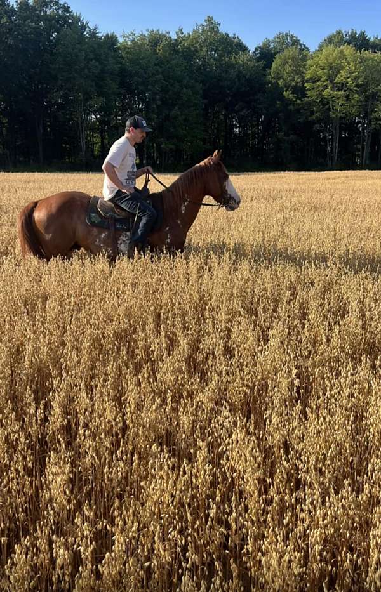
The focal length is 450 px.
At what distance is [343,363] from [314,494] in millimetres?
1545

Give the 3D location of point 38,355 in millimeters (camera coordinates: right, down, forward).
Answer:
(-1201, 471, 3592)

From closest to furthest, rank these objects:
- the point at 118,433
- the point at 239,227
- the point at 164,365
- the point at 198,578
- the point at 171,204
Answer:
the point at 198,578 → the point at 118,433 → the point at 164,365 → the point at 171,204 → the point at 239,227

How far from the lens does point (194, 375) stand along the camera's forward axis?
341 centimetres

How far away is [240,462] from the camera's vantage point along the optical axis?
2307mm

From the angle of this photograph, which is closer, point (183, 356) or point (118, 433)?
point (118, 433)

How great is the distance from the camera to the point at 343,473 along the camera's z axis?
2.41m

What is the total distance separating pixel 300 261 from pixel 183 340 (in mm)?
3907

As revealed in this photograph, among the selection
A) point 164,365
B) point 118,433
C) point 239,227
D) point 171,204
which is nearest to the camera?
point 118,433

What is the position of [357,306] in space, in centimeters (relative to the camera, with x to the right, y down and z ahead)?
(174, 11, 474)

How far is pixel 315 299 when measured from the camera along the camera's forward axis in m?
5.04

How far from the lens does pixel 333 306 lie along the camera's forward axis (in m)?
4.86

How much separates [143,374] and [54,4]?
5863 centimetres

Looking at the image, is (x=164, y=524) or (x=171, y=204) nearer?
(x=164, y=524)

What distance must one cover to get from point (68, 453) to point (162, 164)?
54.4 metres

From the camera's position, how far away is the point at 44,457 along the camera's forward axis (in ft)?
8.77

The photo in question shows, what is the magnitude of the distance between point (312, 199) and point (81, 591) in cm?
1541

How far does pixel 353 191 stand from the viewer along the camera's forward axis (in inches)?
774

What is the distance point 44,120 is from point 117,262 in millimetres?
50298

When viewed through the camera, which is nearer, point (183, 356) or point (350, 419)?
point (350, 419)

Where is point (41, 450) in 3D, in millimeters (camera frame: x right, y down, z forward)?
(-882, 918, 2693)

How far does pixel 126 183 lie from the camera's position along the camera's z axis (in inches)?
247

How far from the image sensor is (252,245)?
805cm
